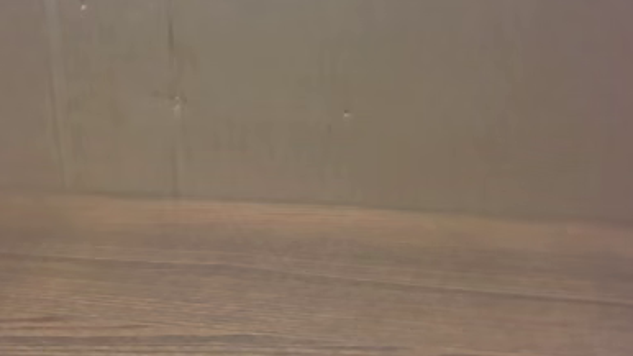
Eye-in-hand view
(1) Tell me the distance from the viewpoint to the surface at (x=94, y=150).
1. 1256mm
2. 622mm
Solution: 2
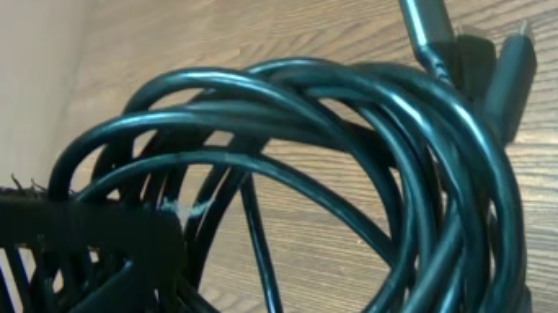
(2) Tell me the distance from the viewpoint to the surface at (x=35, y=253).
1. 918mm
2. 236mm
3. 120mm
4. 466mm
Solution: 3
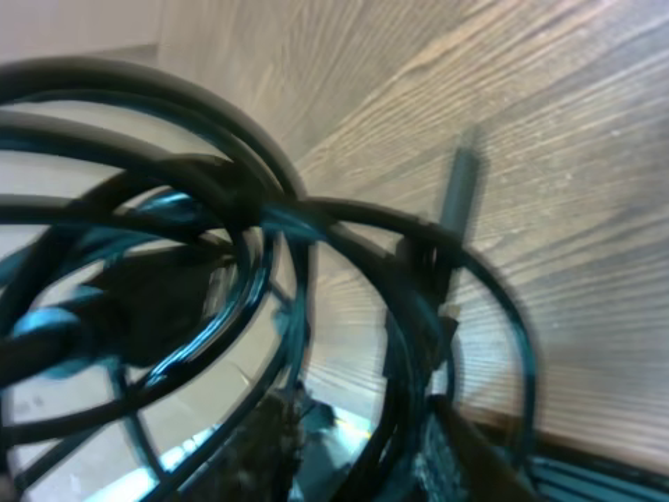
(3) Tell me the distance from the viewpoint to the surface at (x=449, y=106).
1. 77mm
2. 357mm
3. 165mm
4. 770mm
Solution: 2
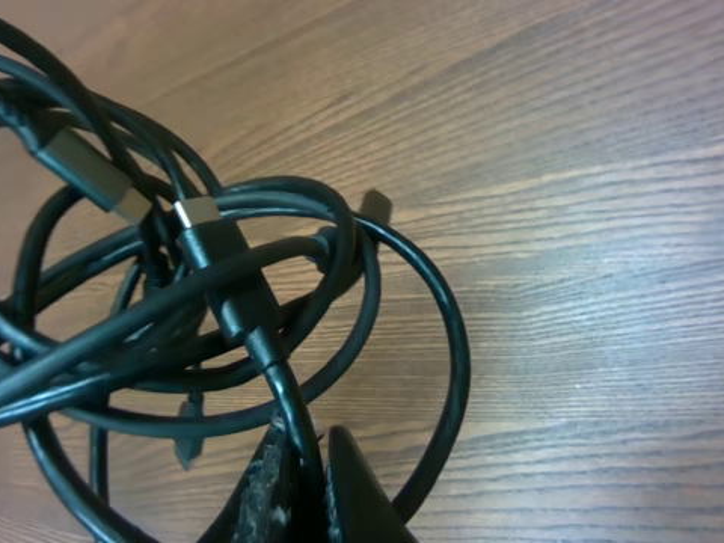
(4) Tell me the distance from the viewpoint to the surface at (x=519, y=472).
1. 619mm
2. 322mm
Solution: 2
